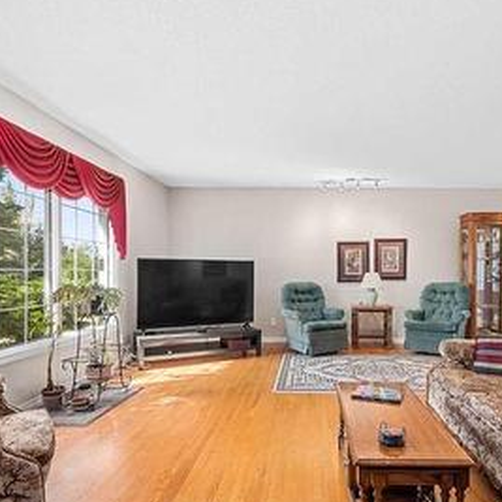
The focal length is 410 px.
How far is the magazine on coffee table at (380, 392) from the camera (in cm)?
236.1
